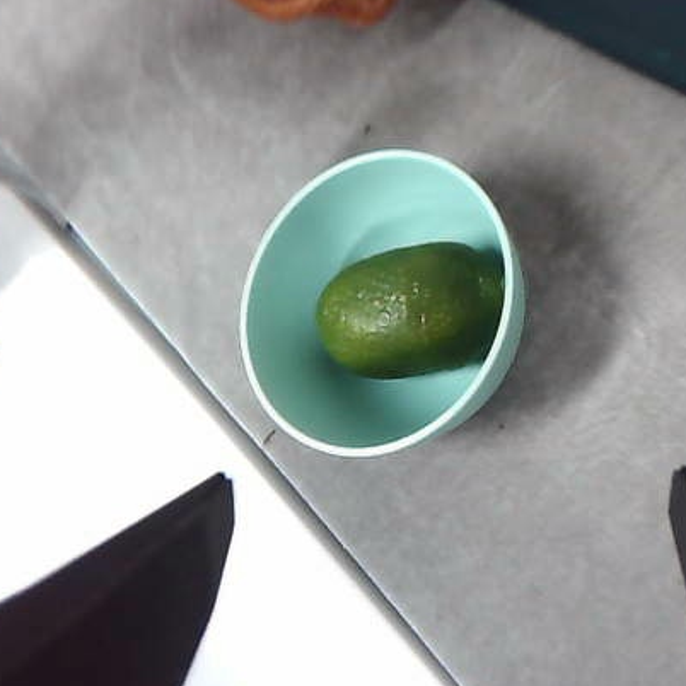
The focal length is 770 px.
the bowl at (289, 352) lateral displacement (meters; count right as positive) = -0.068
